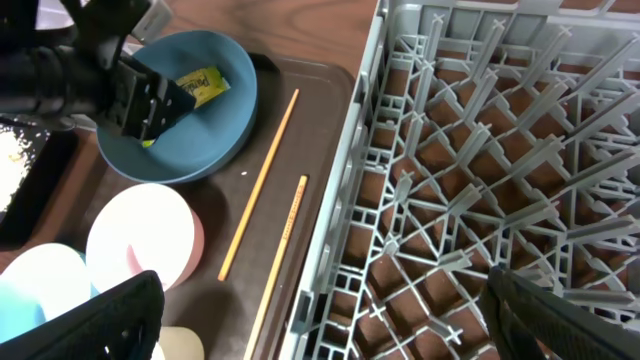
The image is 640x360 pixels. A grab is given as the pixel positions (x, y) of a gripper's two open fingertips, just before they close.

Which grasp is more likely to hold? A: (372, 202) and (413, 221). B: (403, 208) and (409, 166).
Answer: B

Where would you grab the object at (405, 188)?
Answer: [[385, 183], [421, 193]]

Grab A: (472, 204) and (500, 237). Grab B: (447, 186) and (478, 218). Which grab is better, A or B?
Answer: B

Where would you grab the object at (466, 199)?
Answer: [[449, 185], [475, 218]]

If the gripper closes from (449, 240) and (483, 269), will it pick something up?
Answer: Yes

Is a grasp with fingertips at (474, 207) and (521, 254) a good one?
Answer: No

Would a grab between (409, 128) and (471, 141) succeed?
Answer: No

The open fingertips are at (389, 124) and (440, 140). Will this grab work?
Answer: Yes

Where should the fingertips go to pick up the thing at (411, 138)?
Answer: [[397, 129], [431, 138]]

